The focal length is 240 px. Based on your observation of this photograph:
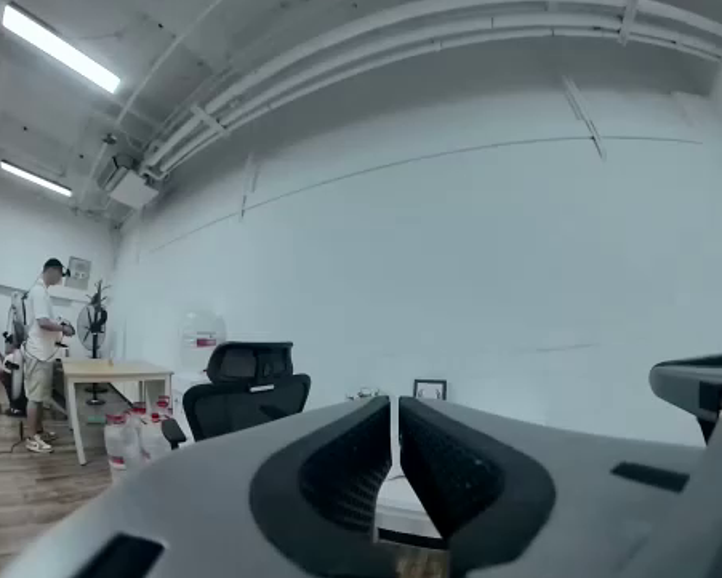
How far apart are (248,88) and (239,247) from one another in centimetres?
125.7

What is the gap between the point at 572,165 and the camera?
0.882m

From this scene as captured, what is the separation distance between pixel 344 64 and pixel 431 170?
92.8cm

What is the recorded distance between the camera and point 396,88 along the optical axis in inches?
58.62

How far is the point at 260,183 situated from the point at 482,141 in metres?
1.753

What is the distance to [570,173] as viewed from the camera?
0.884 metres

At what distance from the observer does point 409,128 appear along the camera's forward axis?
136.6 centimetres

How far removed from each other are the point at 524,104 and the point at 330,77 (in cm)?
125.2

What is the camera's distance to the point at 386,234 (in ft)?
4.278

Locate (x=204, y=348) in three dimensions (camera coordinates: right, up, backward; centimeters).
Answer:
(-118.6, -44.6, -167.8)

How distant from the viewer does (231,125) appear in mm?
1722

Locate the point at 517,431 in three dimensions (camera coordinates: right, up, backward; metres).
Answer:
(0.052, -0.050, -0.065)

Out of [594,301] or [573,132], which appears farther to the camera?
[573,132]

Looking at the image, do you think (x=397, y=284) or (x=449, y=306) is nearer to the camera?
(x=449, y=306)

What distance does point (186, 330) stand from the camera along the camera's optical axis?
1647 millimetres

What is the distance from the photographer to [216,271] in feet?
6.564

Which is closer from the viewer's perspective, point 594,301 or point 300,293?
point 594,301

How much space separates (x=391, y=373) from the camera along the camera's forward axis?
3.815 feet

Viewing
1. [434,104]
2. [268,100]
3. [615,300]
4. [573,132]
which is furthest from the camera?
[268,100]

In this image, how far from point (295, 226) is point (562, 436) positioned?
68.23 inches

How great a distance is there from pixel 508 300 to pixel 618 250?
0.605 metres

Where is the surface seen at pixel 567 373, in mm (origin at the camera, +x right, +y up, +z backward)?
(874, -380, -792)

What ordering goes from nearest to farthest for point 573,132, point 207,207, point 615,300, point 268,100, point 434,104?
point 615,300 < point 573,132 < point 434,104 < point 268,100 < point 207,207
